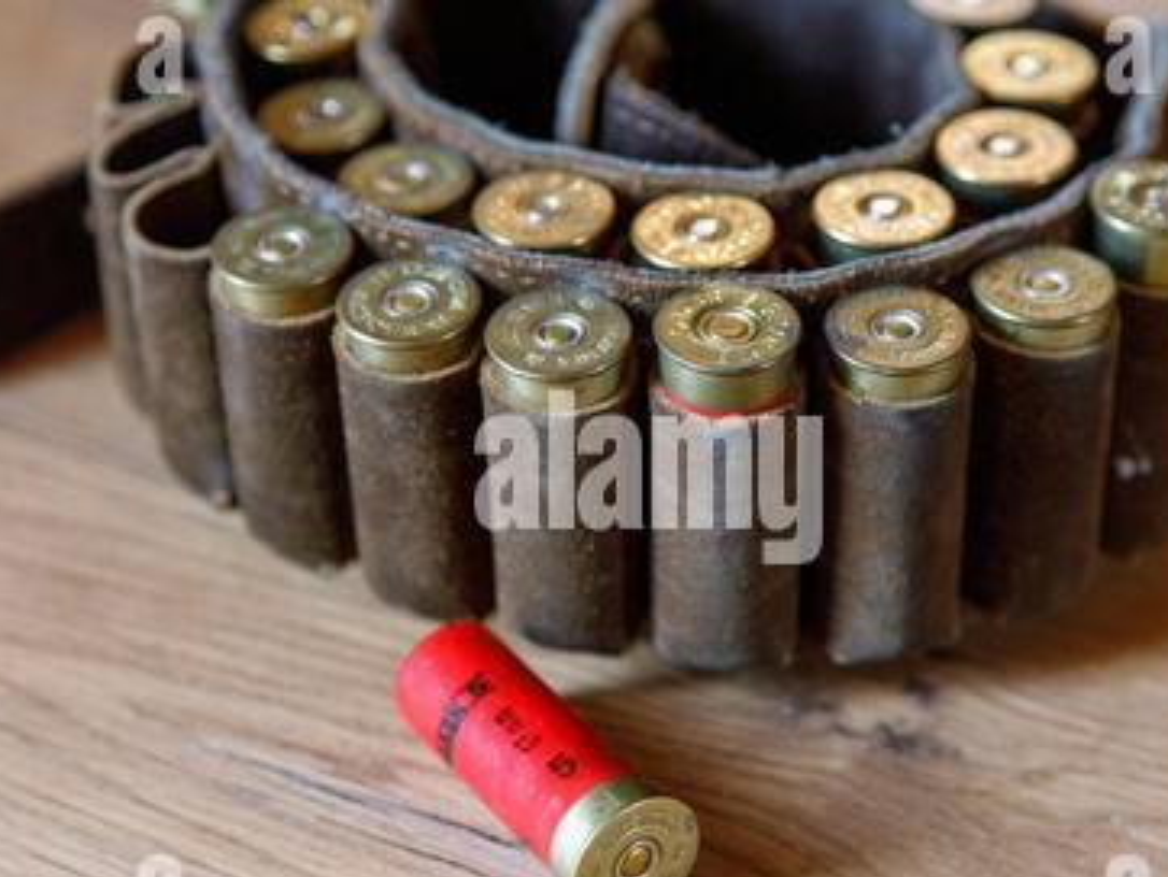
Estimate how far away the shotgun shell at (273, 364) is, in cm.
48.7
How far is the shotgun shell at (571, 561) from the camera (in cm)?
46.9
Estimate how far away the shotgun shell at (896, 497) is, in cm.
47.0
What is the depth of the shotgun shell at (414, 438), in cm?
47.7
